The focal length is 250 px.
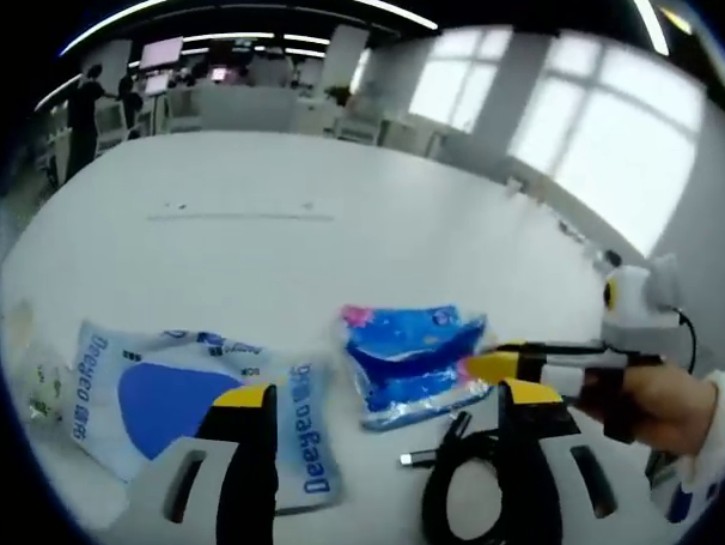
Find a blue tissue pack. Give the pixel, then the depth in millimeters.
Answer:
(409, 349), 186 millimeters

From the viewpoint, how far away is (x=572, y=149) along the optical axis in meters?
1.43

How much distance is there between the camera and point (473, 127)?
2455mm

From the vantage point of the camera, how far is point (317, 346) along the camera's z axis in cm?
19.9

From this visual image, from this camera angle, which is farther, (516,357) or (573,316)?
(573,316)

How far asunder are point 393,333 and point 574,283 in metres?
0.55

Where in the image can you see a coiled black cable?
(431, 510)

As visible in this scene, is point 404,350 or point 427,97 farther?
point 427,97

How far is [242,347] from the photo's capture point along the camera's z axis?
0.546 feet

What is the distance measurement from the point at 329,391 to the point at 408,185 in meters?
0.54

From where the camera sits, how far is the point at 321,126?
2.58 m

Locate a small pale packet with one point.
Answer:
(38, 379)

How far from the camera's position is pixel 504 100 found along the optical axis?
6.487 feet

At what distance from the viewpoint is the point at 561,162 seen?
1.55 meters

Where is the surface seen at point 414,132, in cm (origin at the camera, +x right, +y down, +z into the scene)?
(60.6, -170.8, 271.9)

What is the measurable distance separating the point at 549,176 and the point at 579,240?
1240 millimetres

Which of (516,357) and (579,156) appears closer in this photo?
(516,357)

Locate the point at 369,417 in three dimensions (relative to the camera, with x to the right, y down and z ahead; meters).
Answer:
(0.003, 0.100, 0.156)

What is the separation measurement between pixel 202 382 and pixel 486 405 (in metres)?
0.23

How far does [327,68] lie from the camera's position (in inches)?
150.90

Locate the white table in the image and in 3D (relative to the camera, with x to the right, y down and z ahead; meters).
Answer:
(272, 247), at (-0.105, -0.029, 0.281)
